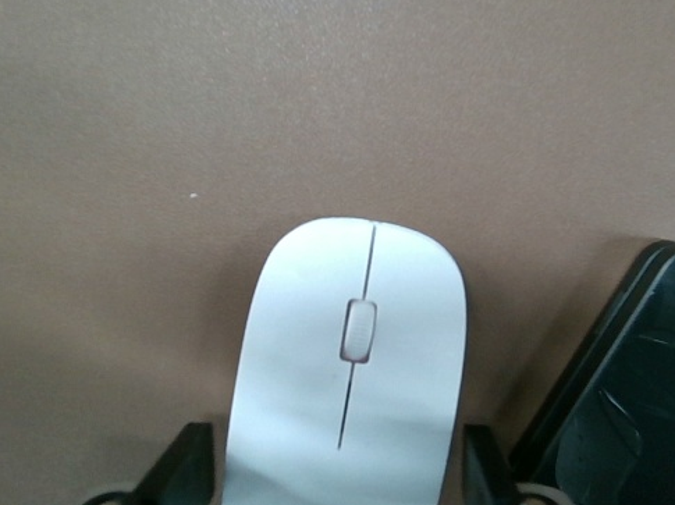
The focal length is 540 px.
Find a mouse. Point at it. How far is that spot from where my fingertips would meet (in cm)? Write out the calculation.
Where the fingertips would meet: pixel (337, 446), depth ≈ 16.4 cm
Mouse: pixel (347, 383), depth ≈ 14.4 cm
Forward = object depth − fingertip depth = 14.4 − 16.4 = -2.0 cm
Right of the fingertips ≈ 0.4 cm
Down from the fingertips ≈ -2.5 cm
Distance = √(forward² + right² + down²) = √((-2.0)² + 0.4² + (-2.5)²) = 3.2 cm
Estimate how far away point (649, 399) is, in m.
0.14
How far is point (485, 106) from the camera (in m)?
0.15
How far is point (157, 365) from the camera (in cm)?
15.9
